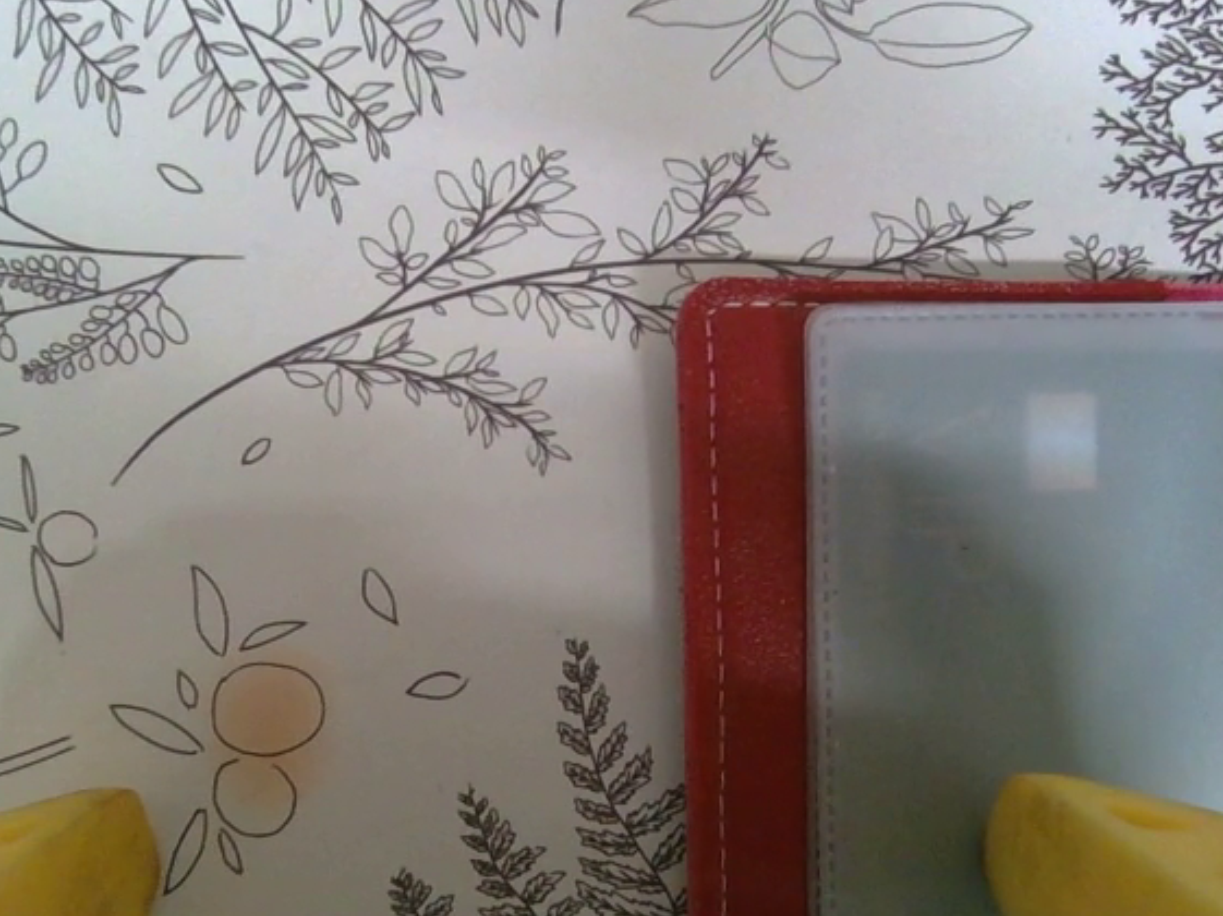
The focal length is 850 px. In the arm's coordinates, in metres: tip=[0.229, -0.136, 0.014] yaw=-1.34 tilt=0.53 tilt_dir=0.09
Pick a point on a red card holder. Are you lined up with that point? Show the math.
Red card holder: pixel (742, 380)
Where the gripper would land: (565, 811)
Gap right in the image ≈ 0.020 m
Gap up in the image ≈ 0.049 m
Image right, in the arm's axes = (cos(yaw), sin(yaw)) = (cos(-1.34), sin(-1.34)) = (0.229, -0.973)
Image up, in the arm's axes = (-sin(yaw), cos(yaw)) = (0.973, 0.229)
Move = gap right × image right + gap up × image up = 0.020 × (0.229, -0.973) + 0.049 × (0.973, 0.229) = (0.052, -0.008) m
New position = tip + move = (0.229, -0.136) + (0.052, -0.008) = (0.281, -0.144) m
Length of the move = √(0.052² + (-0.008)²) = 0.053 m
Lined up (within 0.02 m)? 0.053 ≥ 0.02, so no
